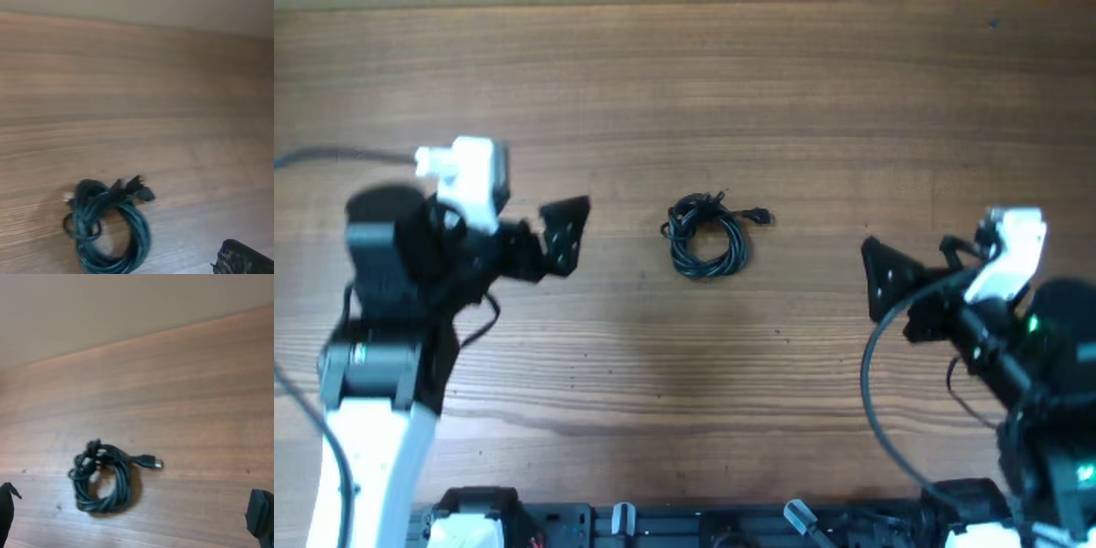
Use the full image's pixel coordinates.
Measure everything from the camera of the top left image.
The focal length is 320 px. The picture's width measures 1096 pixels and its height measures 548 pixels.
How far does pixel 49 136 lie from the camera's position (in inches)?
16.50

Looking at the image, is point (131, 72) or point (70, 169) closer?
point (70, 169)

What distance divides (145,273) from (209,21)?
0.60 meters

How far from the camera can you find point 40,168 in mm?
386

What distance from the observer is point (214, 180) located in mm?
542

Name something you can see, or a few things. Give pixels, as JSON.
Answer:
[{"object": "cables", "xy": [110, 228]}]

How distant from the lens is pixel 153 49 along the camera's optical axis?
65.4 cm

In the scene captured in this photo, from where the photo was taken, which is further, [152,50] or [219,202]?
[152,50]

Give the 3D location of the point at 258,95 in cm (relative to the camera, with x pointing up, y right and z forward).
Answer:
(9.1, 25.8, 75.7)

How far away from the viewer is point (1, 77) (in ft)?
1.40

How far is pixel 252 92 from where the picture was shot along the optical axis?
0.75m

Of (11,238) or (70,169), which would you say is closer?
(11,238)

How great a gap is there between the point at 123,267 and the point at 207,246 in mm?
153

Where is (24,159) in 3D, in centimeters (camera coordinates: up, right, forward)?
(-2.8, -14.3, 38.2)

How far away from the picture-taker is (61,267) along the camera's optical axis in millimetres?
338

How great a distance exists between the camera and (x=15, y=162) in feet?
1.22

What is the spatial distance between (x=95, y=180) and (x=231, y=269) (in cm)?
30.7

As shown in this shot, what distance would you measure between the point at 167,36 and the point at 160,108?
22.2 cm
